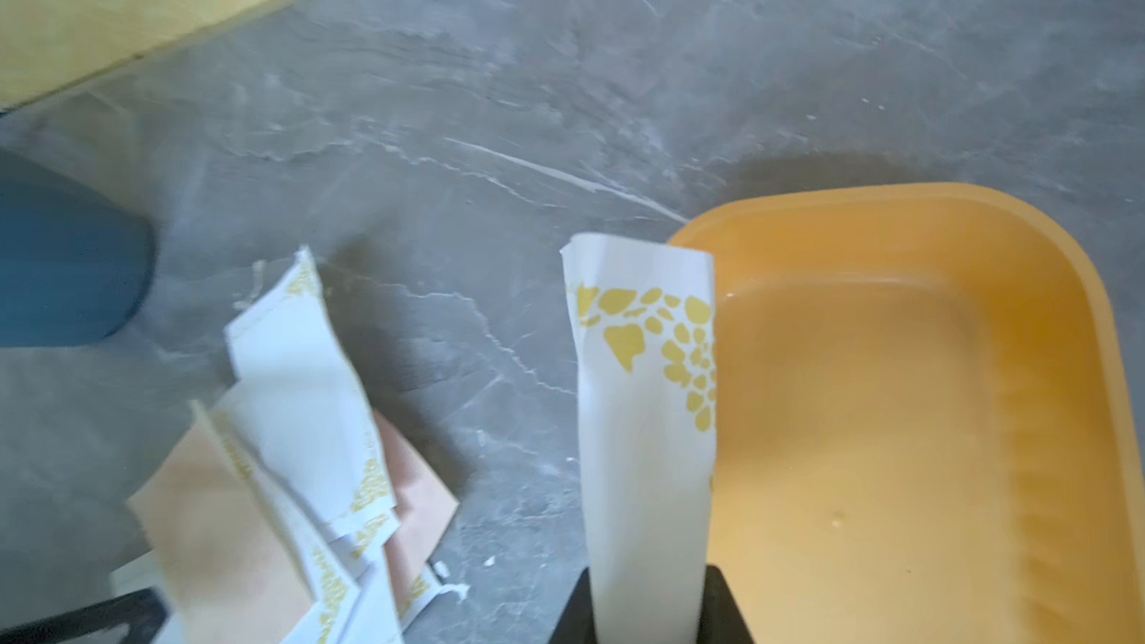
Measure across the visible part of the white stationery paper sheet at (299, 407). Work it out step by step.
Actual span ≈ 15.0 cm
Opposite edges: (258, 301), (349, 533)
Apparent span = sqrt((349 - 258)^2 + (533 - 301)^2) = 249 px
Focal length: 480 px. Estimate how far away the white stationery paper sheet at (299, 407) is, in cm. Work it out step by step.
Distance = focal length * actual span / apparent span = 480 * 15.0 / 249 = 28.9 cm
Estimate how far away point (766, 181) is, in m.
0.27
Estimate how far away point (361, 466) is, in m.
0.28
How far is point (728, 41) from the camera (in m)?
0.30
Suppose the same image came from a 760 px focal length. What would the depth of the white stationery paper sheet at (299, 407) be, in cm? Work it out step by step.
Distance = focal length * actual span / apparent span = 760 * 15.0 / 249 = 45.8 cm
